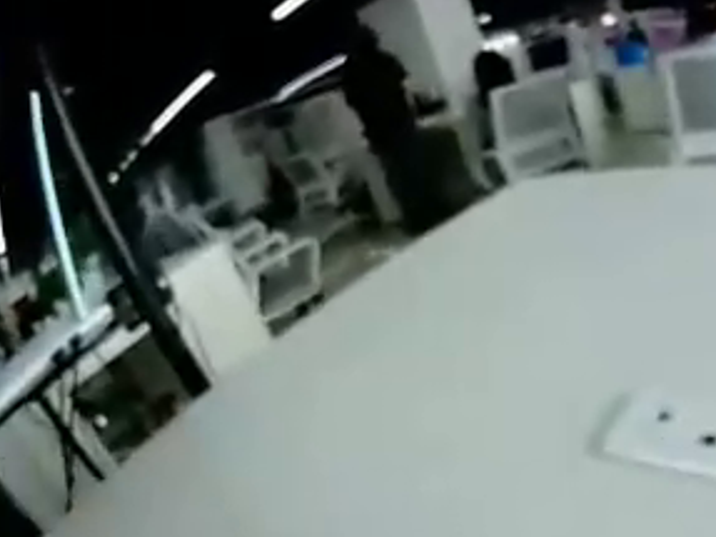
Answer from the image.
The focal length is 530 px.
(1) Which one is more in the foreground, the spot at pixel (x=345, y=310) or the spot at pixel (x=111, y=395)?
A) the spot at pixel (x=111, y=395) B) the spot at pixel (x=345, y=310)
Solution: B
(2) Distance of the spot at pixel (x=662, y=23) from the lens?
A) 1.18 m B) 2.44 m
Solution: B
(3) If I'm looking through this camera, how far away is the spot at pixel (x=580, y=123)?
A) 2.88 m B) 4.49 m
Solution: A
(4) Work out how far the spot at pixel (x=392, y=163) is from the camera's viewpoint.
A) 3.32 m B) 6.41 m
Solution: A
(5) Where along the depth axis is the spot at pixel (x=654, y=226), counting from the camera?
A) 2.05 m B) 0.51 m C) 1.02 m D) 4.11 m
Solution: B
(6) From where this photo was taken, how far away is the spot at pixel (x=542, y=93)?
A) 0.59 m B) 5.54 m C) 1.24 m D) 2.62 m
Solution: D
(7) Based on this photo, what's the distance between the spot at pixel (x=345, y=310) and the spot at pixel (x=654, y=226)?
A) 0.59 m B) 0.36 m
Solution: B
